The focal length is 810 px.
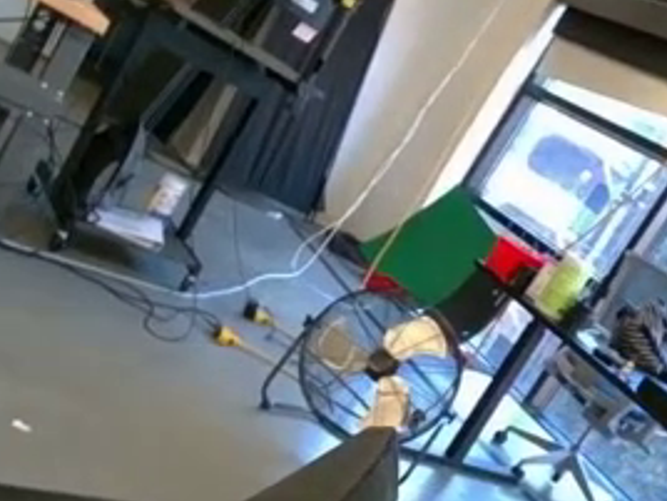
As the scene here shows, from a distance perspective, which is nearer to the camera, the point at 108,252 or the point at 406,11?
the point at 108,252

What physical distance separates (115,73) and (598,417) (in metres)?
2.407

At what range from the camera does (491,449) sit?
3.479 m

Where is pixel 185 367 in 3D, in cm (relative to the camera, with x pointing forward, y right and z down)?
(273.4, -46.0, 38.3)

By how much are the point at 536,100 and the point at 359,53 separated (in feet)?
3.674

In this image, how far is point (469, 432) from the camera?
10.464 feet

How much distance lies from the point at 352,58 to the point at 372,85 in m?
0.189

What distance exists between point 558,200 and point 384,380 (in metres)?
2.311

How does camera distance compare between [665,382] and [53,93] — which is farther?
[53,93]

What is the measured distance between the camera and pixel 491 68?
16.173 feet

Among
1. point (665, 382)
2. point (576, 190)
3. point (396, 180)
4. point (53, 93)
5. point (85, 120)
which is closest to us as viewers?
point (665, 382)

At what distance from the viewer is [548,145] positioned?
15.648ft

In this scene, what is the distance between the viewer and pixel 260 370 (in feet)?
9.831

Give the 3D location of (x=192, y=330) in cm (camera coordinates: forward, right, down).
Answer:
(303.1, -48.1, 29.1)

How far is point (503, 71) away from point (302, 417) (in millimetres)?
2961

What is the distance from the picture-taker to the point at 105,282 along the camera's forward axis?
10.004 feet

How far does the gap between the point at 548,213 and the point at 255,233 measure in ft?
5.450

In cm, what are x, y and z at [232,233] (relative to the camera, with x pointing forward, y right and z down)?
(442.8, -49.4, -8.2)

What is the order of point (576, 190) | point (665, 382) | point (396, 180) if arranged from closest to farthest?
point (665, 382)
point (576, 190)
point (396, 180)

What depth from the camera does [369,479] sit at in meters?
0.088

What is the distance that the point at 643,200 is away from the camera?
13.548ft

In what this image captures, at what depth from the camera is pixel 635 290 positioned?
3258 millimetres
